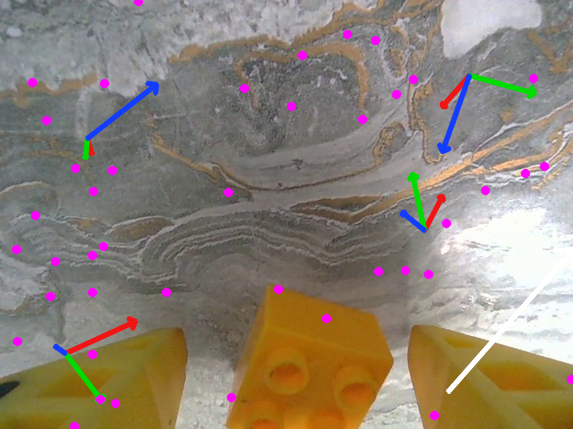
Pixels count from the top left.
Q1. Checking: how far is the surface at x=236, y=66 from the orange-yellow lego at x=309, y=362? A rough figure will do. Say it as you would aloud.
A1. sixty-eight millimetres

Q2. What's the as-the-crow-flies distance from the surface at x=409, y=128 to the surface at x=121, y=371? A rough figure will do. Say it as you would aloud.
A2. eighty-one millimetres

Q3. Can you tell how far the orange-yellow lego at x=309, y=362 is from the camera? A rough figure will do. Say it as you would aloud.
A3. seventy-eight millimetres

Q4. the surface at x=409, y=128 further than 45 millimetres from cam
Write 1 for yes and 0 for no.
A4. 1

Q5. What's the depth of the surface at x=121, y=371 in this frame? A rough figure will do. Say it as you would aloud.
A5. sixty-eight millimetres

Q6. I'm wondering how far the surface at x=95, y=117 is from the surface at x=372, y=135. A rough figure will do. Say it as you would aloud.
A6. sixty-four millimetres

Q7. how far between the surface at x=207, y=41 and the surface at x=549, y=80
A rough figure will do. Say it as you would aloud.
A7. seventy-seven millimetres

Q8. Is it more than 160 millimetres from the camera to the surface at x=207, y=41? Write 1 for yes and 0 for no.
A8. 0

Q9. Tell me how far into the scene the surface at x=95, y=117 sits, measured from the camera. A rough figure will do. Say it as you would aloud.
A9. eighty millimetres

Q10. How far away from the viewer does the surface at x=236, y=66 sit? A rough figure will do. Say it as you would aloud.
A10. seventy-seven millimetres

